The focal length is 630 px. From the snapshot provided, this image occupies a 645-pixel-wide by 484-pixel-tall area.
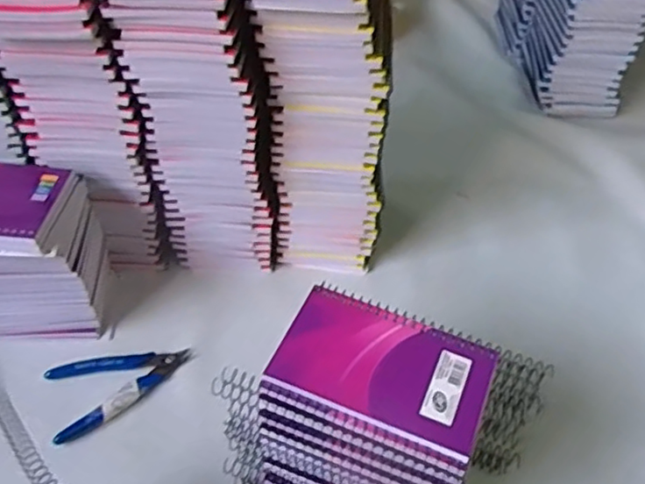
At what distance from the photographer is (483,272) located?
63.6cm

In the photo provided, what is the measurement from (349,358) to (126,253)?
301 millimetres

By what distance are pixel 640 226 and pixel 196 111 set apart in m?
0.482

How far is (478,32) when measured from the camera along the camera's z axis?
3.255 ft

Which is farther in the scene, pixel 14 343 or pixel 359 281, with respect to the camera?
pixel 359 281

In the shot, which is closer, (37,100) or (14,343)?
(37,100)

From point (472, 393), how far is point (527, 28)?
0.665 metres

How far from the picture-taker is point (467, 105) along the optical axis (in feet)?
2.763

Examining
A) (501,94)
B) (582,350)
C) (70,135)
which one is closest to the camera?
(70,135)

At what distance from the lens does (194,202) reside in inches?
22.02

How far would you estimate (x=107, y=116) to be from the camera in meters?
0.483

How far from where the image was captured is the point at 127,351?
555 mm

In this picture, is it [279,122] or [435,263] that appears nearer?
[279,122]

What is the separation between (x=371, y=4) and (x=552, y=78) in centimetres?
42.0

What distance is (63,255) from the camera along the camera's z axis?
0.483m

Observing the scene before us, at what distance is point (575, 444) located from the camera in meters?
0.503

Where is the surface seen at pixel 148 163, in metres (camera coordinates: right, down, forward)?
(-0.146, -0.066, 0.524)

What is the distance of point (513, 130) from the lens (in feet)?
2.645

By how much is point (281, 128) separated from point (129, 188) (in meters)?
0.143

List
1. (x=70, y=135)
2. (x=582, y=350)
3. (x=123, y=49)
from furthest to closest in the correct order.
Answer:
(x=582, y=350) → (x=70, y=135) → (x=123, y=49)

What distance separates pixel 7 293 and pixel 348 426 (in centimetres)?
31.5

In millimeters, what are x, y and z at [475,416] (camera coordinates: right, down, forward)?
(90, 103, 373)

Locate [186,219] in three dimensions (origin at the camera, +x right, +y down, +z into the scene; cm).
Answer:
(-12.6, -2.1, 57.5)
